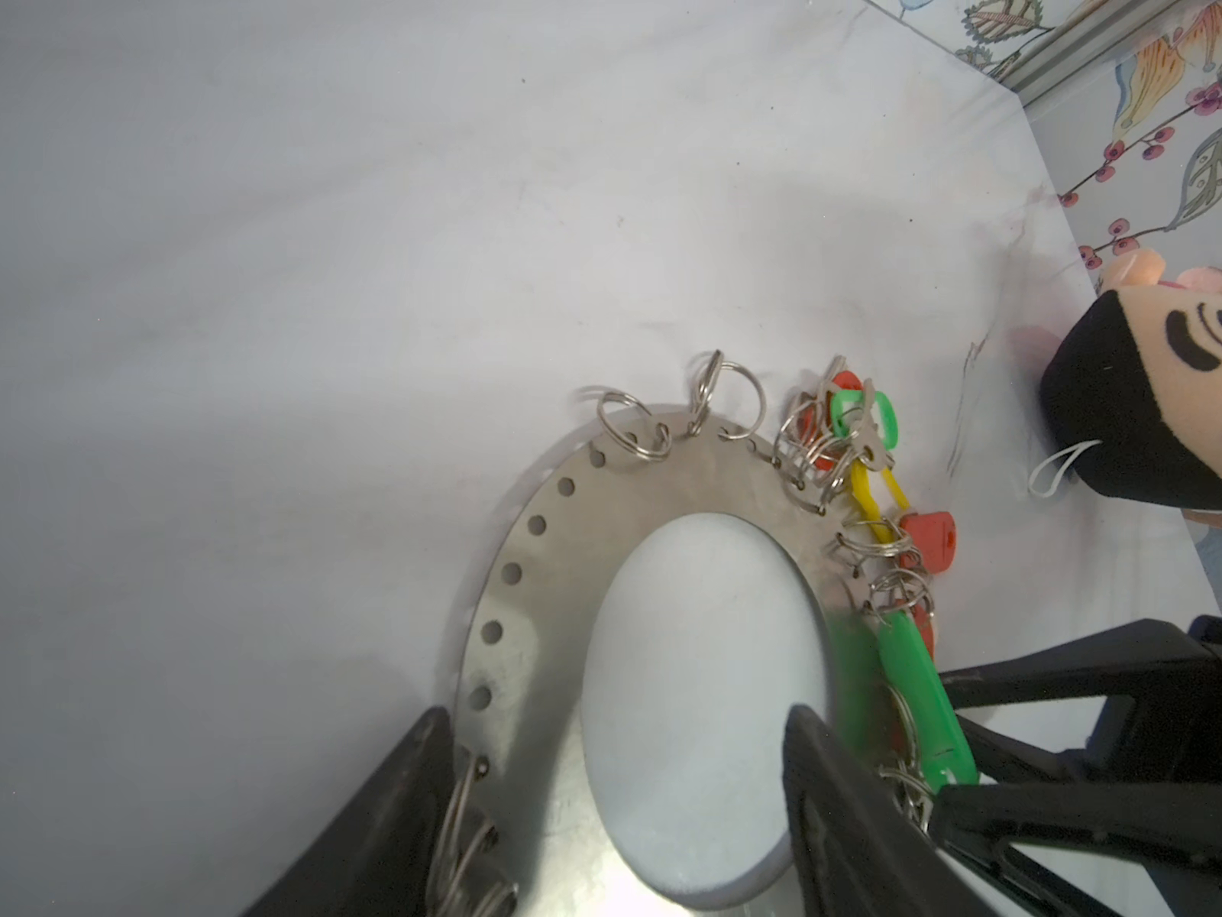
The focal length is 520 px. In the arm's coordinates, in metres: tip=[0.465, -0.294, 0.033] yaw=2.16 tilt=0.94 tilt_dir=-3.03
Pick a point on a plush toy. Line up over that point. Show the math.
Plush toy: at (1171, 358)
Going straight down, the gripper lands at: (561, 727)
Gap right in the image ~ 0.288 m
Gap up in the image ~ 0.134 m
Image right, in the arm's axes = (cos(yaw), sin(yaw)) = (cos(2.16), sin(2.16)) = (-0.556, 0.831)
Image up, in the arm's axes = (-sin(yaw), cos(yaw)) = (-0.831, -0.556)
Move = gap right * image right + gap up * image up = 0.288 * (-0.556, 0.831) + 0.134 * (-0.831, -0.556) = (-0.271, 0.165) m
Goal = tip + move = (0.465, -0.294) + (-0.271, 0.165) = (0.194, -0.129) m
Distance to move = sqrt((-0.271)**2 + 0.165**2) = 0.317 m
Lined up before the move (within 0.02 m)? 0.317 >= 0.02, so no
